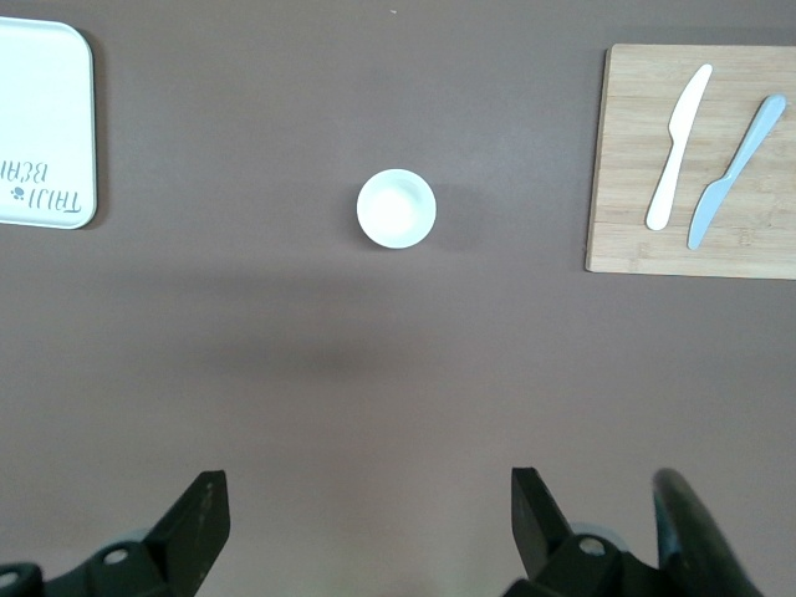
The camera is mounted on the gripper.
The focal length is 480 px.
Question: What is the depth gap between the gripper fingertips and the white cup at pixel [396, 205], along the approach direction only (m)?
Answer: Approx. 0.329m.

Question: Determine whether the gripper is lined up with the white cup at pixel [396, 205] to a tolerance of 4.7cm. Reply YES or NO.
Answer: NO.

